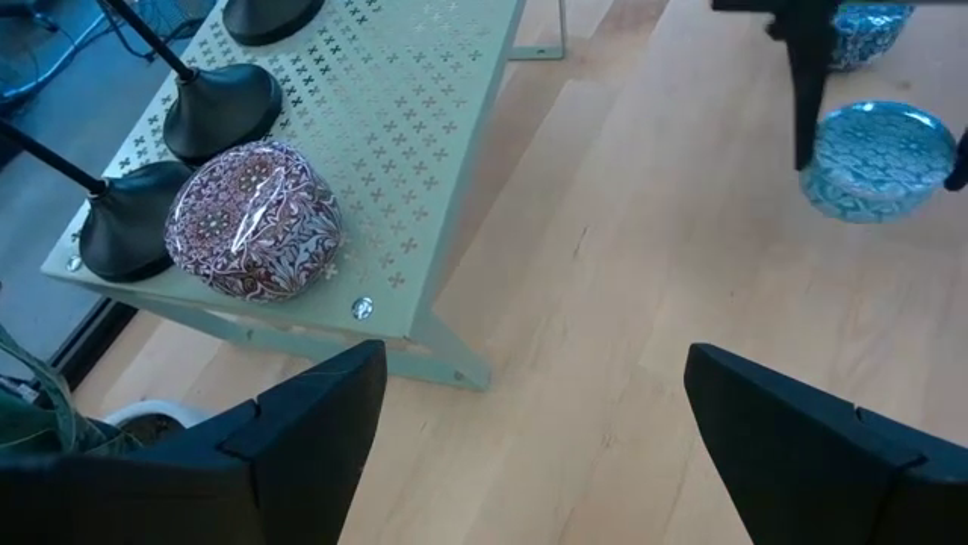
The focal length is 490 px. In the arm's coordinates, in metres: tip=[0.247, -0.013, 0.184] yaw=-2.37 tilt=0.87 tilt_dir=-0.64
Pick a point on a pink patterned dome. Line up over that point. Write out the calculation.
Pink patterned dome: pixel (254, 220)
Where the gripper would land: (570, 476)
Error right in the image ≈ -0.103 m
Error up in the image ≈ 0.069 m
Image right, in the arm's axes = (cos(yaw), sin(yaw)) = (cos(-2.37), sin(-2.37)) = (-0.717, -0.697)
Image up, in the arm's axes = (-sin(yaw), cos(yaw)) = (0.697, -0.717)
Move = error right * image right + error up * image up = -0.103 * (-0.717, -0.697) + 0.069 * (0.697, -0.717) = (0.122, 0.022) m
New position = tip + move = (0.247, -0.013) + (0.122, 0.022) = (0.369, 0.009) m
Distance to move = sqrt(0.122^2 + 0.022^2) = 0.124 m
Lined up to begin with (within 0.02 m)? 0.124 >= 0.02, so no
